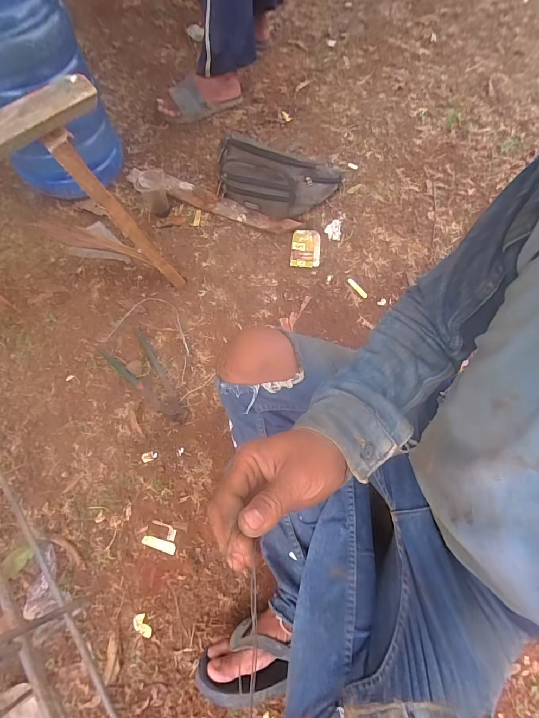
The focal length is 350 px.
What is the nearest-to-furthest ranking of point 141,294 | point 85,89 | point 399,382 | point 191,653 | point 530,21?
point 399,382 < point 85,89 < point 191,653 < point 141,294 < point 530,21

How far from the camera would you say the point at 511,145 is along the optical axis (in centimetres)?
96.7

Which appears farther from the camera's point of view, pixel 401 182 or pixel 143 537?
pixel 401 182

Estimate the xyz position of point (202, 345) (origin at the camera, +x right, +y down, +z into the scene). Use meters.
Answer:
(-0.143, -0.029, 0.745)

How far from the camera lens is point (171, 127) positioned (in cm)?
99.2

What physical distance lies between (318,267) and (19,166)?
2.422 feet

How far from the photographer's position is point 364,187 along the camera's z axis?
90.8 cm

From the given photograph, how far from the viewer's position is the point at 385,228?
2.839 feet

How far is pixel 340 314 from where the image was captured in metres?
0.786

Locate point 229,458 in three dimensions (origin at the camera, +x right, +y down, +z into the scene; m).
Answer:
(-0.074, 0.186, 0.656)

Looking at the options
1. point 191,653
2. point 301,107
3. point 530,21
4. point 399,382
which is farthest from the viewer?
point 530,21

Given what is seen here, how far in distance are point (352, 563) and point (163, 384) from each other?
46.3cm

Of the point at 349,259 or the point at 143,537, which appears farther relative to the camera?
the point at 349,259

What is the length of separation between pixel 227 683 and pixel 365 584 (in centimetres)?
22.0

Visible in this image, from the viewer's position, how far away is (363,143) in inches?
38.07

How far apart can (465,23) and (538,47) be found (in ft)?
0.872

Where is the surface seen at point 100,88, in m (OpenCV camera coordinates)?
(-0.534, -0.855, 1.097)

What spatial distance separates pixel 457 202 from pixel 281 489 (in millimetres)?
934

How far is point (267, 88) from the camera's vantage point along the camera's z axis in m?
1.068

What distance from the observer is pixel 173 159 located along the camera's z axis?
3.157 feet

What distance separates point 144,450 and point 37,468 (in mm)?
198

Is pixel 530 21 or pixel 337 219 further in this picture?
pixel 530 21

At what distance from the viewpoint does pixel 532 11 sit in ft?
4.095
